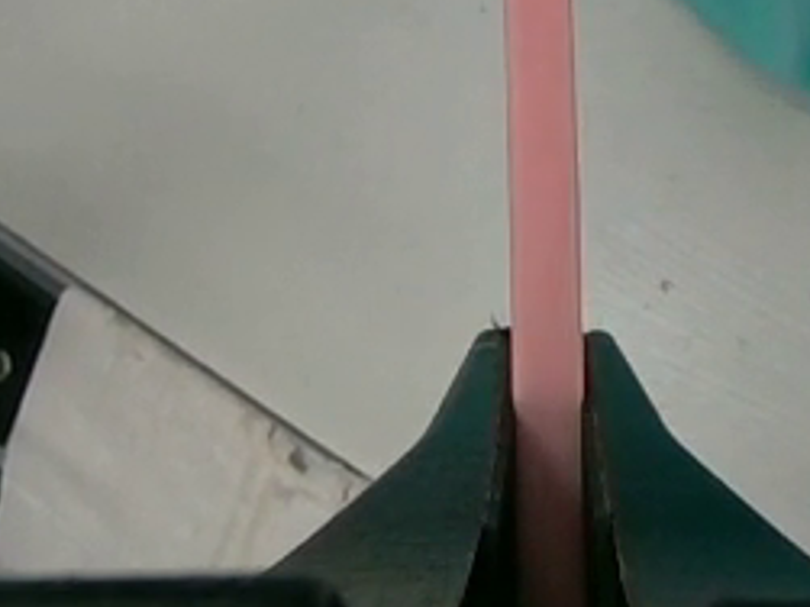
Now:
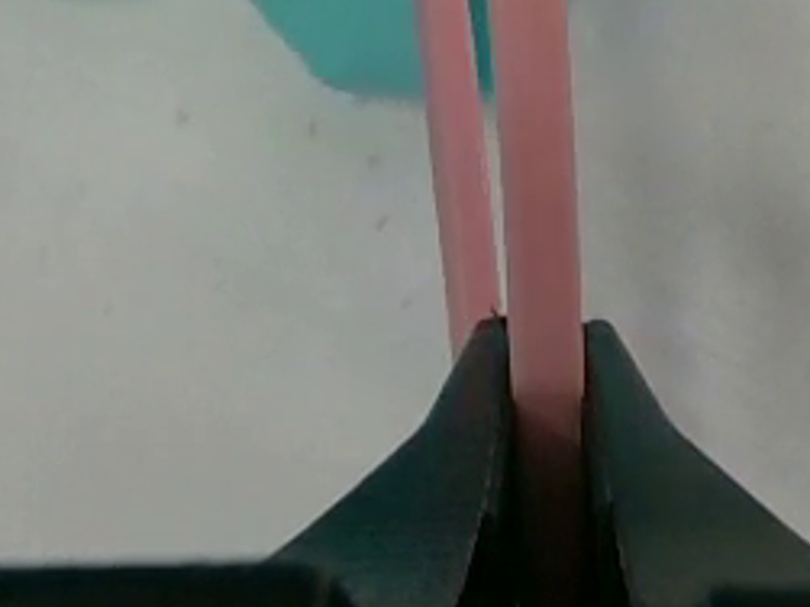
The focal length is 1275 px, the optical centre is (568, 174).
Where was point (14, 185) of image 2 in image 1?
[307, 46]
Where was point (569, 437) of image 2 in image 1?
on the gripper
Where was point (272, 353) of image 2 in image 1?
[459, 155]
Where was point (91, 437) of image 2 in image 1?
[335, 218]
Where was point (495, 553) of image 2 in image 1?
on the gripper
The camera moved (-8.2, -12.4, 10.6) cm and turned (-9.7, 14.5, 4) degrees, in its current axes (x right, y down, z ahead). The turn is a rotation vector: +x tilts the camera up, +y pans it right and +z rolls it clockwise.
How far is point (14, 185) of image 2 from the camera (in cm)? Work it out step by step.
In image 1: (307, 46)
Lens distortion: small
Corrected for the turn = (307, 46) rotated by (9.7, -14.5, -4) degrees = (-90, -168)
Shift in y = -168 - 185 = -353 px
Pixels from centre = -168 - 174 = -342 px
Depth = (focal length × move down - pixels from centre × move ahead) / shift = (1275 × (-12.4) - (-342) × 10.6) / (-353) = (-15810 - (-3625.2)) / (-353) = -12184.8 / (-353) = 34.5 cm
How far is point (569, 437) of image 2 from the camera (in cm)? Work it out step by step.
In image 1: it moves with the camera, so can't triangulate
Estimated depth ≈ 11.8 cm
